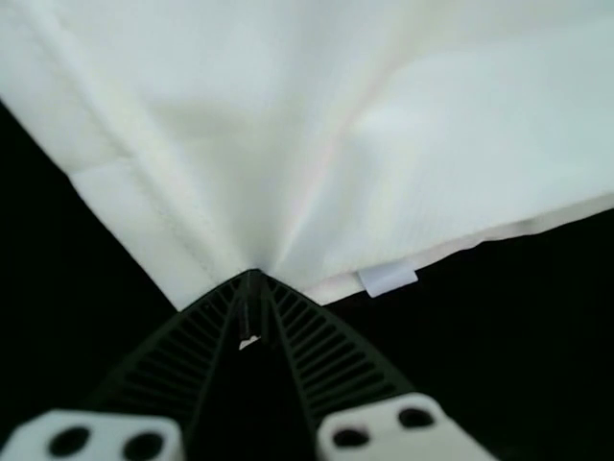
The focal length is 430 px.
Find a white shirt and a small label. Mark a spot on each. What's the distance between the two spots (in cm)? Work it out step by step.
White shirt: at (317, 134), depth ≈ 14.2 cm
Small label: at (389, 279), depth ≈ 15.9 cm
Gap in the image plane ≈ 5.6 cm
Depth gap = 15.9 − 14.2 = 1.7 cm
Straight-line distance = √(gap in the image plane² + depth gap²) = √(5.6² + 1.7²) = 5.9 cm
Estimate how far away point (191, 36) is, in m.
0.128
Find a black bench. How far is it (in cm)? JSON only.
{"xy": [537, 318], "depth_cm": 16.6}
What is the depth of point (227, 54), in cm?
13.1
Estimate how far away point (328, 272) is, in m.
0.152
